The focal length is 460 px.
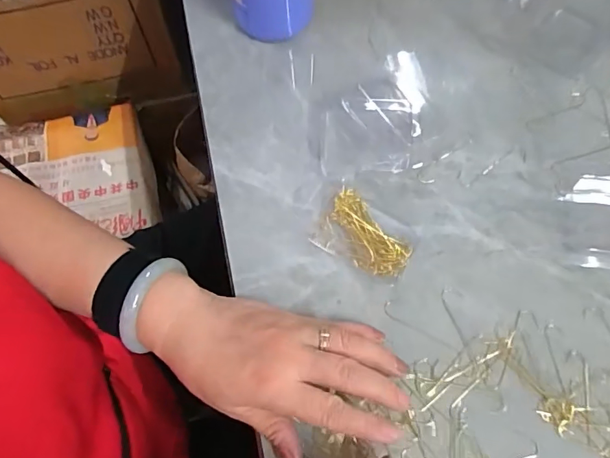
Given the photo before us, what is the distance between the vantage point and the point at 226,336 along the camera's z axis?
0.28m

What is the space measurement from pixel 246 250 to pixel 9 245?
16.2 cm

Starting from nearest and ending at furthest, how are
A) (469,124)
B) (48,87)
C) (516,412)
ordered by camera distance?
1. (516,412)
2. (469,124)
3. (48,87)

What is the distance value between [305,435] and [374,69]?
301mm

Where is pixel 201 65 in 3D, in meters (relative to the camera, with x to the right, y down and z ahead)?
(-0.096, -0.151, 0.421)

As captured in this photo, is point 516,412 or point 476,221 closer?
point 516,412

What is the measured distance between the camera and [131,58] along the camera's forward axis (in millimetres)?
722

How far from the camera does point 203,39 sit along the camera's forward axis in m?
0.43

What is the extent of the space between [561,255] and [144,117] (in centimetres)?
71.0

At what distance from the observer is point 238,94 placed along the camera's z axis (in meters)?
0.41

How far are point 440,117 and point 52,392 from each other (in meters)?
0.35

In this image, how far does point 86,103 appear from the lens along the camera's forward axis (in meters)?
0.77

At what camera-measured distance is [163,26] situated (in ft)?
2.26

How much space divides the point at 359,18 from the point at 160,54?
1.336ft

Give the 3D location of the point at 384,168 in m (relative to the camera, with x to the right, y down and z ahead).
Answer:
(0.065, -0.050, 0.380)

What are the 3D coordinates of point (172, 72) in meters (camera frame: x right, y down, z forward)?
(-0.222, -0.261, 0.756)

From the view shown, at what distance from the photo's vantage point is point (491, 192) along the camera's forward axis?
0.37 meters

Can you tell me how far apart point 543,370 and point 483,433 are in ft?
0.20

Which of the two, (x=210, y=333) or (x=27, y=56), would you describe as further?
(x=27, y=56)

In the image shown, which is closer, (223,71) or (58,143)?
(223,71)

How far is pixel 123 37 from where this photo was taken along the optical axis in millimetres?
669

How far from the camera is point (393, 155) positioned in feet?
1.25

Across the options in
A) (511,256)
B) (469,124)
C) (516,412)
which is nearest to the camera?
(516,412)
